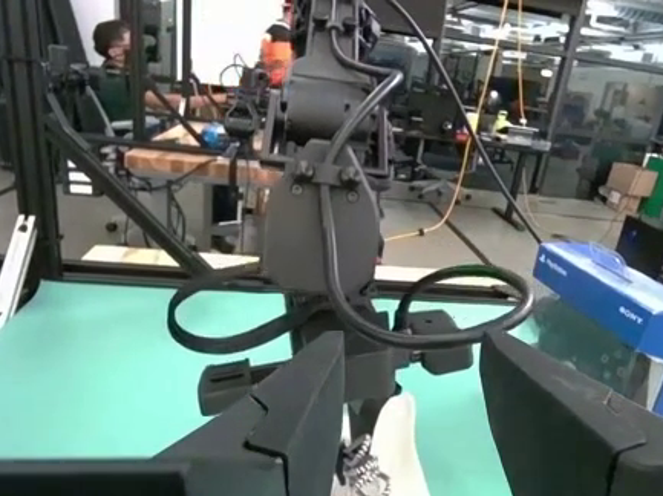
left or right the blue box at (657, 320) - right
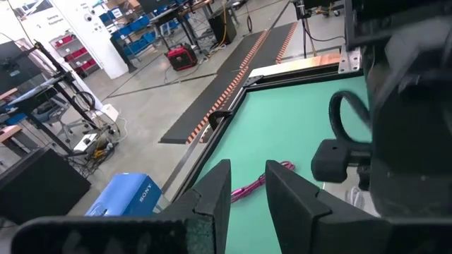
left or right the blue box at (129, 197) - left
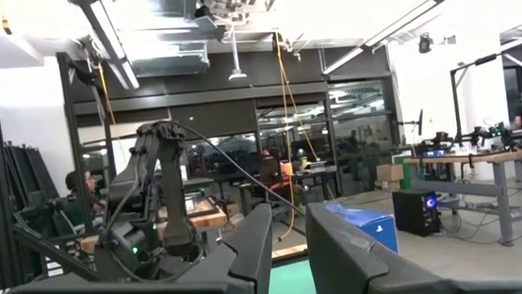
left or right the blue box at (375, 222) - right
